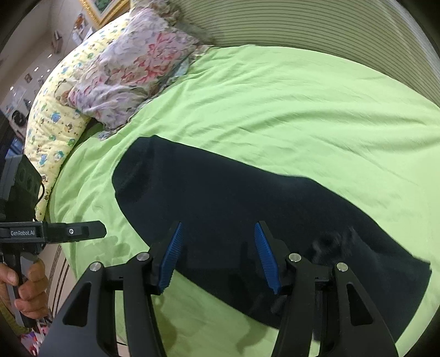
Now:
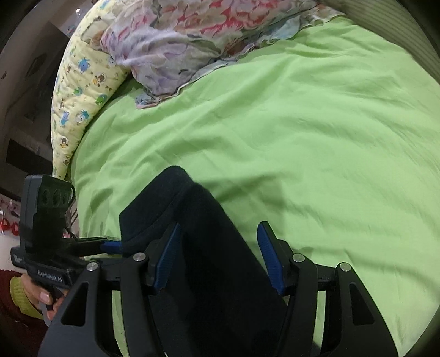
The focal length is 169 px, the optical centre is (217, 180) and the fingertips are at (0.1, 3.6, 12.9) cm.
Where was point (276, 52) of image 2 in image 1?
[178, 83]
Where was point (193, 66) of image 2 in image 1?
[134, 105]
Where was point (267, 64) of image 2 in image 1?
[174, 90]
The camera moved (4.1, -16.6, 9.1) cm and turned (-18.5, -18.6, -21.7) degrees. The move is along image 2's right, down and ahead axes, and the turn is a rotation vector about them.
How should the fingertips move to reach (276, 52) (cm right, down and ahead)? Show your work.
Match in image 1: (178, 83)
Lens distortion: large, but it has little effect on this depth
Without the rotation = (178, 83) rotated by (18.5, 18.6, 21.7) degrees = (294, -11)
Disparity in y = -11 - 52 = -63 px
Pixels from centre = -11 - 180 = -191 px
Depth = (focal length * move down - pixels from centre * move ahead) / disparity = (169 * (-16.6) - (-191) * 9.1) / (-63) = (-2805.4 - (-1738.1)) / (-63) = -1067.3 / (-63) = 16.9 cm
Right of the camera ≈ 8.1 cm
Down from the camera ≈ -17.5 cm
Offset = (right, down, depth) - fingertips = (8.1, -17.5, 16.9) - (0.1, 3.6, 12.9) = (8.0, -21.1, 4.0) cm
Would the fingertips close on that exact spot? no
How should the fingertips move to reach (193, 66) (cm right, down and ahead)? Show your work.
Match in image 1: (134, 105)
Lens distortion: too large to triangulate
Estimated depth ≈ 21.0 cm
Right of the camera ≈ -3.6 cm
Down from the camera ≈ -17.3 cm
Offset = (right, down, depth) - fingertips = (-3.6, -17.3, 21.0) - (0.1, 3.6, 12.9) = (-3.7, -20.9, 8.1) cm
Would the fingertips close on that exact spot? no
